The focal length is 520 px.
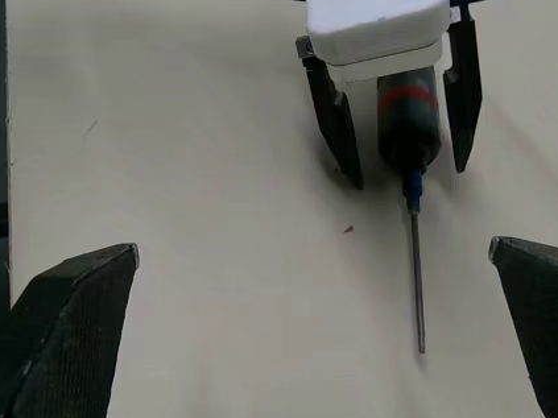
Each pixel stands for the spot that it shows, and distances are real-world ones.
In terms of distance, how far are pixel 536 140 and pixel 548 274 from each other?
262 mm

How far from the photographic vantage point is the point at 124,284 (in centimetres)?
9.4

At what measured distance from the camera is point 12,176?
0.862ft

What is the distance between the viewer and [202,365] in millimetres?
220

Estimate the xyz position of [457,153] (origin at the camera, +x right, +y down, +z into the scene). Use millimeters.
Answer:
(89, -28, 261)

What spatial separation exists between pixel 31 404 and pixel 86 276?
22 mm

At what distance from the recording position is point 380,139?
275 mm

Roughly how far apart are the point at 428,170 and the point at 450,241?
4.5 cm

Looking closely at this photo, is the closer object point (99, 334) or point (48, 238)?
point (99, 334)

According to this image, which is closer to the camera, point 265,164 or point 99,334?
point 99,334

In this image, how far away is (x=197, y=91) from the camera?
1.004 feet

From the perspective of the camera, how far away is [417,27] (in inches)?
6.49

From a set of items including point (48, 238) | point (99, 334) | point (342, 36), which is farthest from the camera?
point (48, 238)

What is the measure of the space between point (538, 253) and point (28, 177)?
9.77 inches

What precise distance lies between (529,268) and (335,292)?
0.521 feet

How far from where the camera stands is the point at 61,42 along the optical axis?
1.050ft

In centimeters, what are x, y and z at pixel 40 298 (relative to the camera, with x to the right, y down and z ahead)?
(-3.3, 1.2, 7.0)

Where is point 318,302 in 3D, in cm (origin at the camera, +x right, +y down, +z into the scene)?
(1.8, 4.4, 24.2)

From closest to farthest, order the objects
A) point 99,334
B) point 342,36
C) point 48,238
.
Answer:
1. point 99,334
2. point 342,36
3. point 48,238

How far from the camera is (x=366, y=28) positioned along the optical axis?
0.546 ft

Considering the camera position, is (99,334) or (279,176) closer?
(99,334)

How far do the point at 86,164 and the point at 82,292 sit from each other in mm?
214

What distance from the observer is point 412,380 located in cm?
22.7
